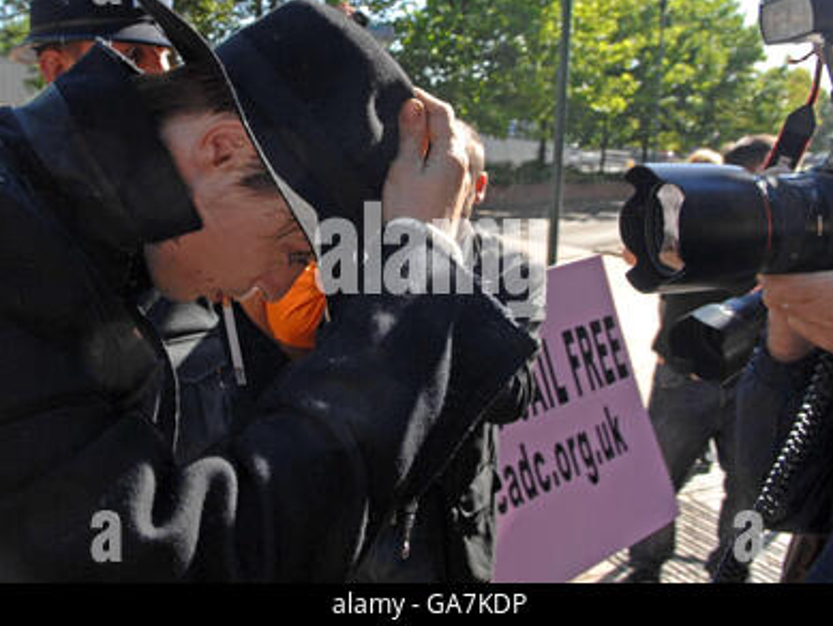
foreground pick, the pink protest sign vs pixel <789, 217>: Pixel <789, 217>.
sensor-to-camera lens at <733, 226> distance: 0.873 m.
distance camera to pixel <397, 174>: 0.819 m.
depth reading for pixel <369, 492>: 0.738 m.
